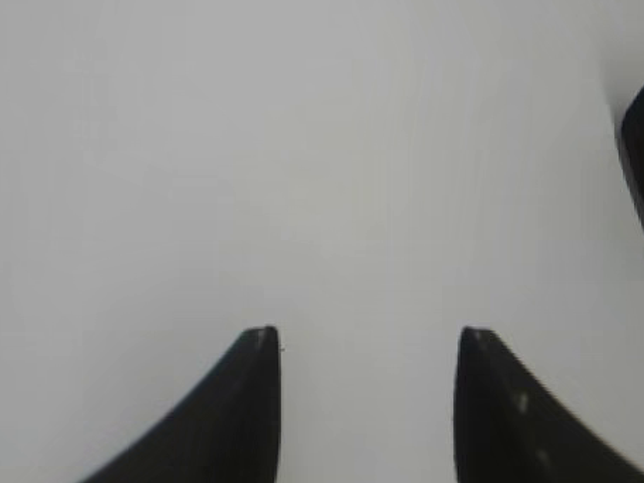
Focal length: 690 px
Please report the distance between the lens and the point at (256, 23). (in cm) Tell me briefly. It's about 57.4 centimeters away.
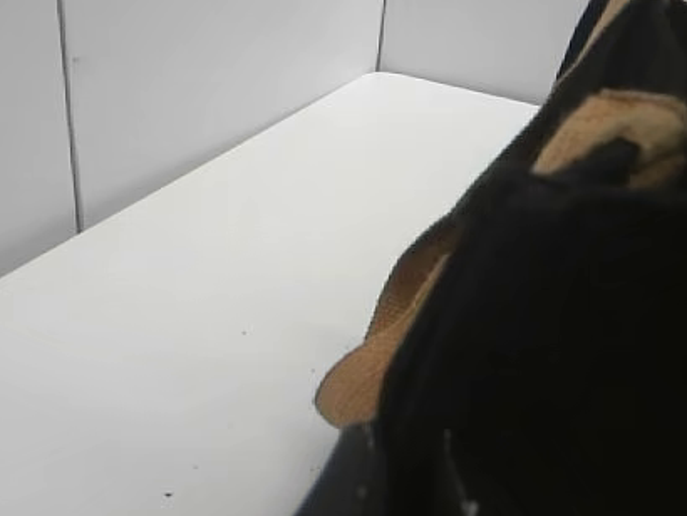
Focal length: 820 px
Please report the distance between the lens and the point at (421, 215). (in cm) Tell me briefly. It's about 54.1 centimeters away.
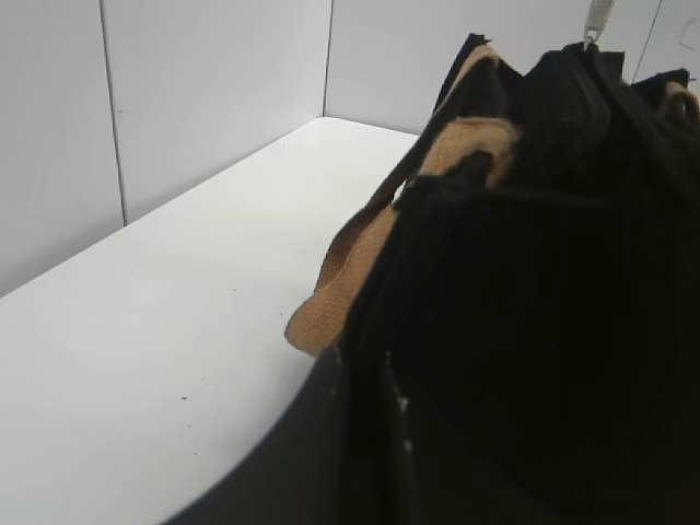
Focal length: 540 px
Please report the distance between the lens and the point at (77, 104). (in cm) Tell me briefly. It's about 40.0 centimeters away.
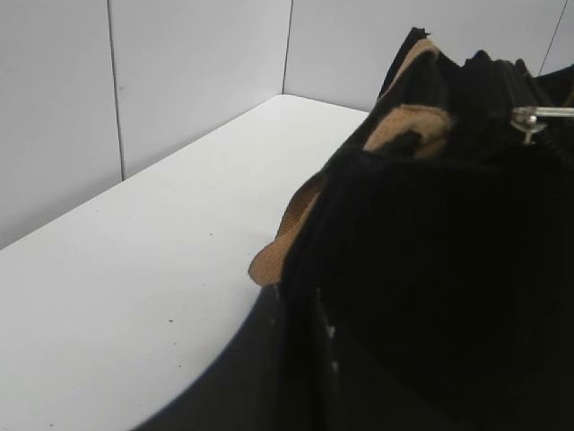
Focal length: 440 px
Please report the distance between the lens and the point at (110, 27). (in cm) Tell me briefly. It's about 42.1 centimeters away.
